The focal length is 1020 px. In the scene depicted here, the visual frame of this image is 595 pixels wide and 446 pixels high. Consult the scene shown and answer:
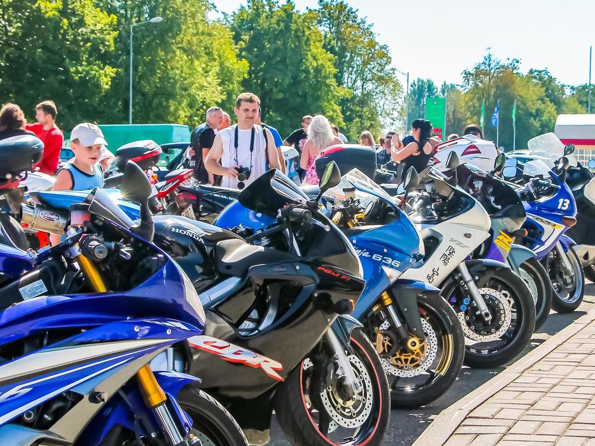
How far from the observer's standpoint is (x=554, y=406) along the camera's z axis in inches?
207

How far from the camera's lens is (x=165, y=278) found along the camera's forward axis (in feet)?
10.6

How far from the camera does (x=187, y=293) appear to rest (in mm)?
3282

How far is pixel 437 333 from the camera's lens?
18.7 ft

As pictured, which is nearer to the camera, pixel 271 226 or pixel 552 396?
pixel 271 226

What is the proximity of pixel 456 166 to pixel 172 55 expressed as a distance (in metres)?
49.6

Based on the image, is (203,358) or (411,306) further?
(411,306)

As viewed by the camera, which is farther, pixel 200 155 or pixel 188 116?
pixel 188 116

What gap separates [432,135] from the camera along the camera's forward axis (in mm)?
12098

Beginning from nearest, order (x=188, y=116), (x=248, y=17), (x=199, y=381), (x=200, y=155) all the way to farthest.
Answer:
1. (x=199, y=381)
2. (x=200, y=155)
3. (x=188, y=116)
4. (x=248, y=17)

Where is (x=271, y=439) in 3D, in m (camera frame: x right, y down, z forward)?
(-0.14, 1.15, 5.39)

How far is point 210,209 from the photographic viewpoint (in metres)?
7.24

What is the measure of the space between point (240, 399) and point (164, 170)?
35.7ft

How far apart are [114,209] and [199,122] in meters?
54.2

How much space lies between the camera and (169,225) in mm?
4157

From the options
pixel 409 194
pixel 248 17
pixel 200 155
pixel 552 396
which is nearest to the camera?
pixel 552 396

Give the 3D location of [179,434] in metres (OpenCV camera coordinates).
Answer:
(-0.36, 0.65, 3.13)

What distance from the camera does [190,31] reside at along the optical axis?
5657 centimetres

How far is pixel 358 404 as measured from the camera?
4.56 metres

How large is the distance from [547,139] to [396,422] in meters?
8.16

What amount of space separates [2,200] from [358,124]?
75066 mm

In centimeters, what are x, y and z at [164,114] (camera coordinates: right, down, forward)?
(-709, -580, 5452)

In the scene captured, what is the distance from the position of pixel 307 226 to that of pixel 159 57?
5137cm
